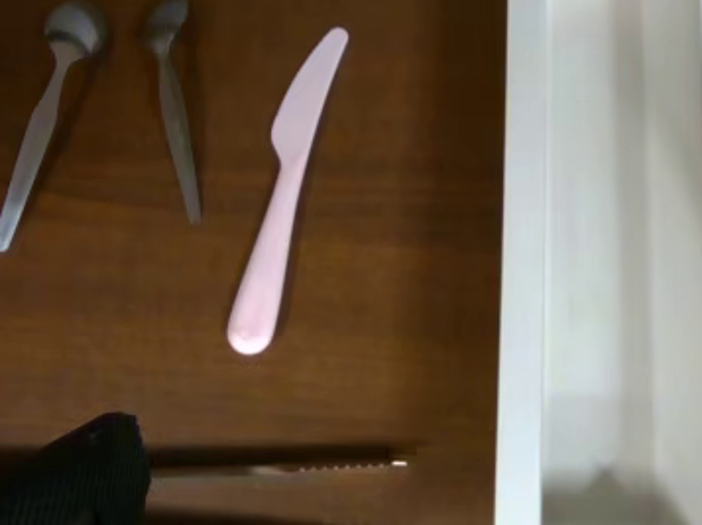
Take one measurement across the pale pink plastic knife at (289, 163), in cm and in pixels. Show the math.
Physical size ~ 16.3 cm
Edges: (241, 353), (320, 44)
Size in the image = sqrt((320 - 241)**2 + (353 - 44)**2) = 319 px
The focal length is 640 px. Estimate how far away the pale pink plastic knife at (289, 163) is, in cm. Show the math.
Distance = focal length * physical size / size in the image = 640 * 16.3 / 319 = 32.7 cm
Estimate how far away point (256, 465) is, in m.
0.29
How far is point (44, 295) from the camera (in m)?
0.30
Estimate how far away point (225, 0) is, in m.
0.34
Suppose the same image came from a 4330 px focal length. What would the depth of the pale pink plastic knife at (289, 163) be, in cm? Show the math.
Distance = focal length * physical size / size in the image = 4330 * 16.3 / 319 = 221.3 cm
